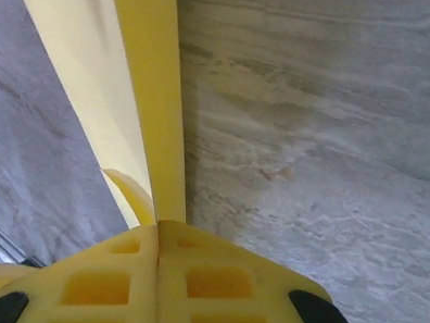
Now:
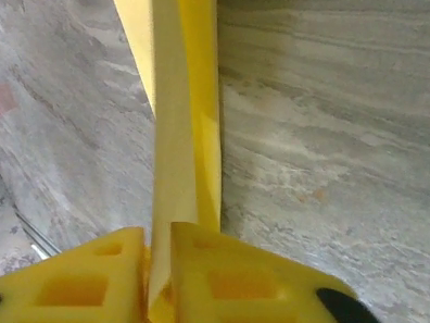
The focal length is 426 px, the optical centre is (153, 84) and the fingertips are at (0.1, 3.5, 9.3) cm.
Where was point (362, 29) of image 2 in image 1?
[331, 3]
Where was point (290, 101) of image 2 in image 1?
[260, 78]
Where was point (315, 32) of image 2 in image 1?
[286, 6]
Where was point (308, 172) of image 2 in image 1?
[276, 149]
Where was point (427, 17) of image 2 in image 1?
out of view
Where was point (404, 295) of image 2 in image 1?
[364, 267]
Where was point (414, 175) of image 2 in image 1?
[377, 146]
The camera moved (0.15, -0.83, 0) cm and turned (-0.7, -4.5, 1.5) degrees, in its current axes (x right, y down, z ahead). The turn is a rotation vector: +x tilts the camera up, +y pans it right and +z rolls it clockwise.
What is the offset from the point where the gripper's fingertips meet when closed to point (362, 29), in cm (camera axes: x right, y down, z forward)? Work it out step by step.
In image 1: (331, 3)
Lens distortion: small
Without the rotation = (331, 3) rotated by (0.7, 4.5, -1.5) degrees = (370, -11)
Shift in y = -11 - 29 = -40 px
Pixels from centre = -11 - 84 = -95 px
Depth = (focal length × move down - pixels from centre × move ahead) / shift = (426 × (-0.83) - (-95) × 0) / (-40) = (-353.58 - 0) / (-40) = -353.58 / (-40) = 8.8 cm
Right of the camera = (x - centre x) × depth / focal length = (362 - 153) × 8.8 / 426 = 4.3 cm
Down from the camera = (y - centre y) × depth / focal length = (29 - 84) × 8.8 / 426 = -1.1 cm
From the fingertips = (right, down, depth) - fingertips = (4.3, -1.1, 8.8) - (0.1, 3.5, 9.3) = (4.2, -4.6, -0.5) cm
Between the fingers? no
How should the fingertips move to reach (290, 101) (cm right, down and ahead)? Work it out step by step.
In image 1: (260, 78)
Lens distortion: small
Without the rotation = (260, 78) rotated by (0.7, 4.5, -1.5) degrees = (296, 69)
Shift in y = 69 - 101 = -32 px
Pixels from centre = 69 - 84 = -15 px
Depth = (focal length × move down - pixels from centre × move ahead) / shift = (426 × (-0.83) - (-15) × 0) / (-32) = (-353.58 - 0) / (-32) = -353.58 / (-32) = 11.0 cm
Right of the camera = (x - centre x) × depth / focal length = (290 - 153) × 11.0 / 426 = 3.5 cm
Down from the camera = (y - centre y) × depth / focal length = (101 - 84) × 11.0 / 426 = 0.4 cm
From the fingertips = (right, down, depth) - fingertips = (3.5, 0.4, 11.0) - (0.1, 3.5, 9.3) = (3.4, -3.1, 1.7) cm
Between the fingers? no
